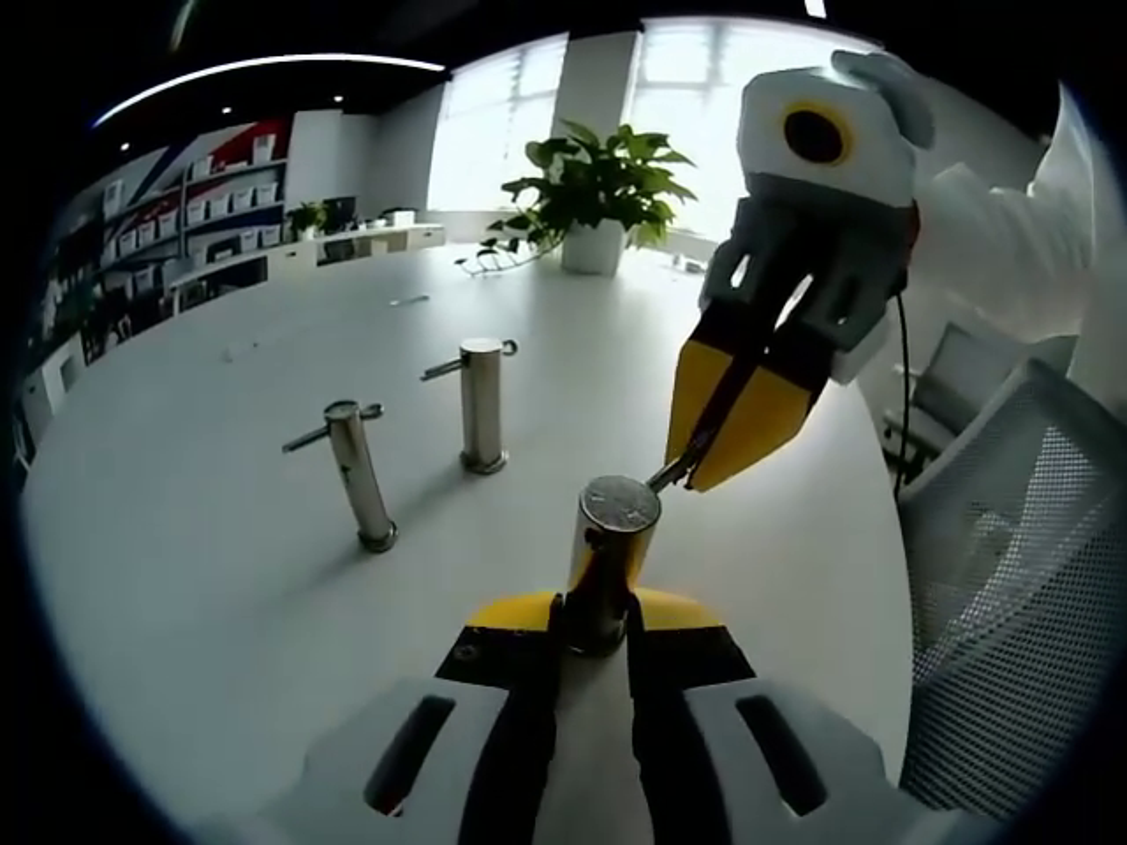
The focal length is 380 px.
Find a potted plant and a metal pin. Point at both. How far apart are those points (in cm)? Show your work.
Potted plant: at (601, 198), depth ≈ 60.9 cm
Metal pin: at (620, 509), depth ≈ 8.4 cm
Gap across the image ≈ 45.9 cm
Depth gap = 60.9 - 8.4 = 52.5 cm
Distance = √(gap across the image² + depth gap²) = √(45.9² + 52.5²) = 69.7 cm
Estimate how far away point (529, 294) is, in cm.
52.9
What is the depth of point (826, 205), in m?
0.107
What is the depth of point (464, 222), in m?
3.276
